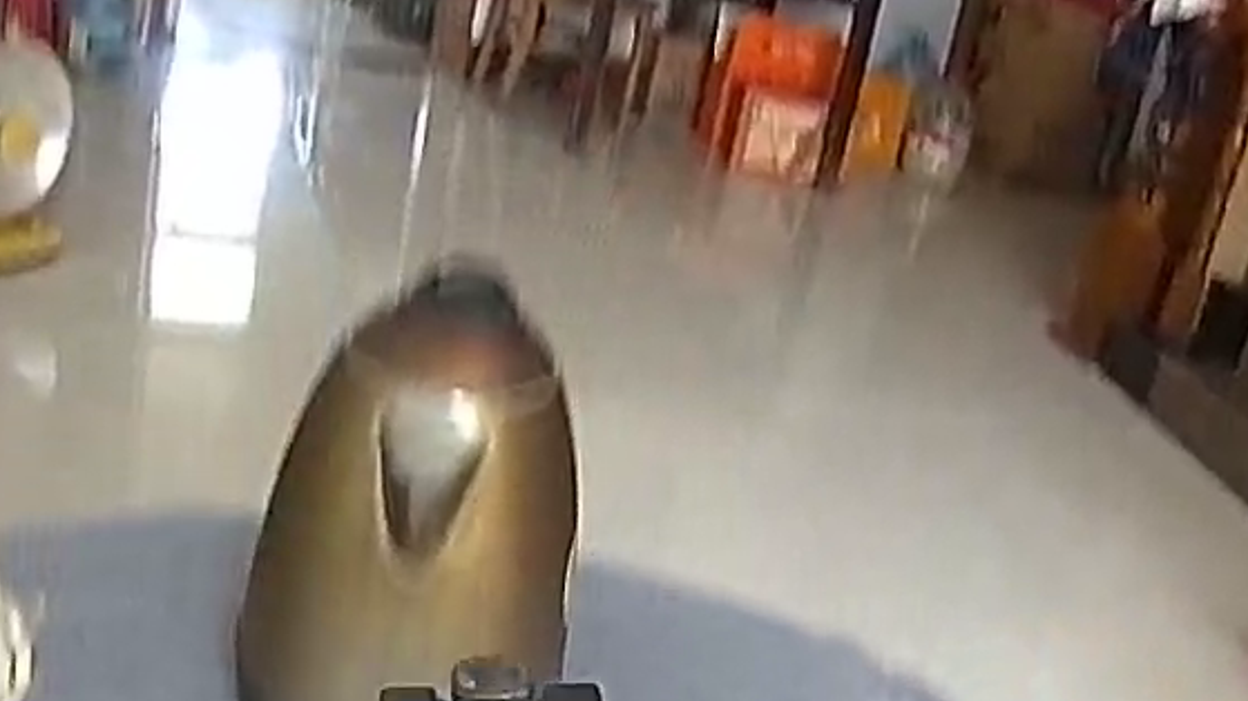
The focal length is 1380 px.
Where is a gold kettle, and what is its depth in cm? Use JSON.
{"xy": [425, 498], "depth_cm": 55.7}
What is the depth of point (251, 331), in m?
2.492
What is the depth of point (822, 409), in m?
2.612
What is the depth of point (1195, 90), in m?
2.829
